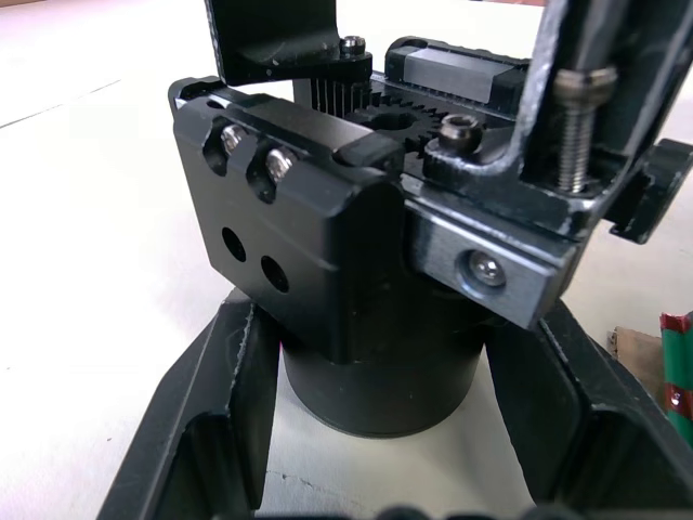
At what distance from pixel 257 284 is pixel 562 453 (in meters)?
0.051

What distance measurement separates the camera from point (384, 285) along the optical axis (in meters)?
0.060

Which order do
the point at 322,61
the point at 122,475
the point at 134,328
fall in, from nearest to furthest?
the point at 122,475, the point at 322,61, the point at 134,328

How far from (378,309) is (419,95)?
38mm

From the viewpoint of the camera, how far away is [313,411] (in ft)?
0.299

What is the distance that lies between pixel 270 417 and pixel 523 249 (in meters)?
0.051

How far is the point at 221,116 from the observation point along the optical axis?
0.202ft

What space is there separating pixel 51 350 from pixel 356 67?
0.101m

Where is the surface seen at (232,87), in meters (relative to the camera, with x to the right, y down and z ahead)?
(-0.019, -0.029, 0.072)

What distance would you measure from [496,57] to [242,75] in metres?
0.043

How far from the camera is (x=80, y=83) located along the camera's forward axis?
237 mm

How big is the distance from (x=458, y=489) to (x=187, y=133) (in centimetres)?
8.2

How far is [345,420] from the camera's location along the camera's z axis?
0.084 meters

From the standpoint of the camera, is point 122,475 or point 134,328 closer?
point 122,475

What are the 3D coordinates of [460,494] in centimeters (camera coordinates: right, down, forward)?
(2.3, 4.7, 8.4)

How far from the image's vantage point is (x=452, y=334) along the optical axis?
75mm

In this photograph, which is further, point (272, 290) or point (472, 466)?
point (472, 466)

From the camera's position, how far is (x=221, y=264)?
0.235 feet

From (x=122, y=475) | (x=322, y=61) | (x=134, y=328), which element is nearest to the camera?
(x=122, y=475)

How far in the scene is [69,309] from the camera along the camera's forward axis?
0.384 feet

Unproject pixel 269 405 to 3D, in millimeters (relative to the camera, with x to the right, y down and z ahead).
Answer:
(-14, 26, 74)

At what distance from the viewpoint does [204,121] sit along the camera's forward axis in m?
0.062

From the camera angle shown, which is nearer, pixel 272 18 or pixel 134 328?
pixel 272 18
